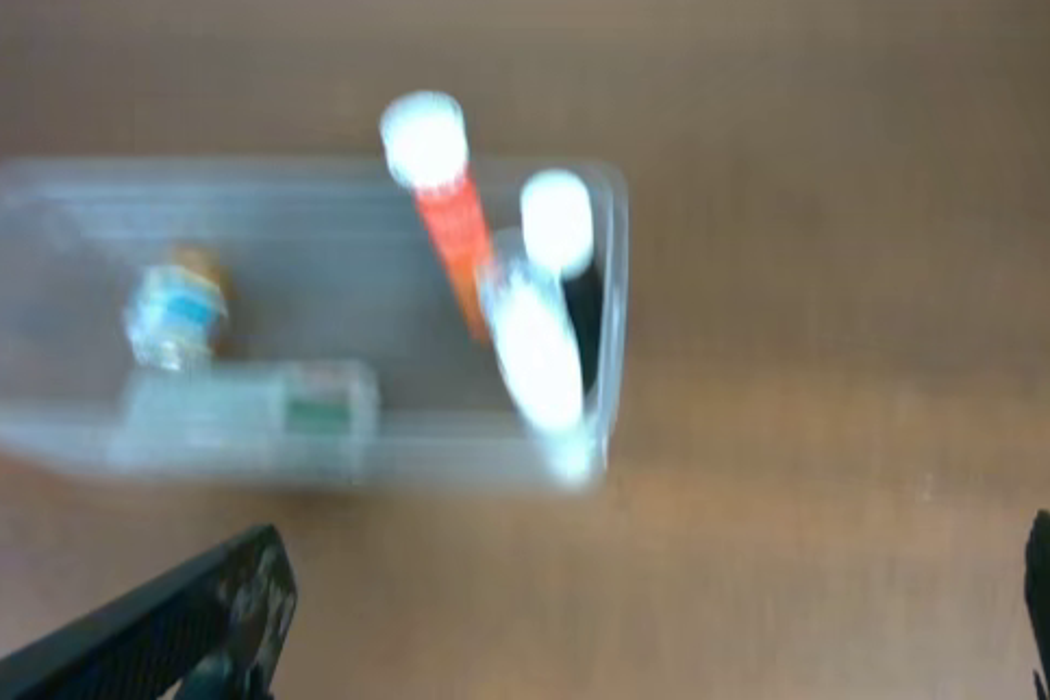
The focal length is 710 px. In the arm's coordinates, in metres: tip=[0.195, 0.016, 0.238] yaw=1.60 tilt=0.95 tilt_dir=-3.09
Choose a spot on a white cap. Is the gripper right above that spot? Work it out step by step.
White cap: pixel (557, 211)
Going straight down, the gripper lands at: (649, 667)
Offset right in the image ≈ -0.035 m
Offset up in the image ≈ 0.165 m
Image right, in the arm's axes = (cos(yaw), sin(yaw)) = (cos(1.60), sin(1.60)) = (-0.029, 1.000)
Image up, in the arm's axes = (-sin(yaw), cos(yaw)) = (-1.000, -0.029)
Move = offset right * image right + offset up * image up = -0.035 * (-0.029, 1.000) + 0.165 * (-1.000, -0.029) = (-0.164, -0.040) m
Goal = tip + move = (0.195, 0.016) + (-0.164, -0.040) = (0.031, -0.024) m
Length of the move = sqrt((-0.164)^2 + (-0.040)^2) = 0.169 m
Lined up (within 0.02 m)? 0.169 >= 0.02, so no
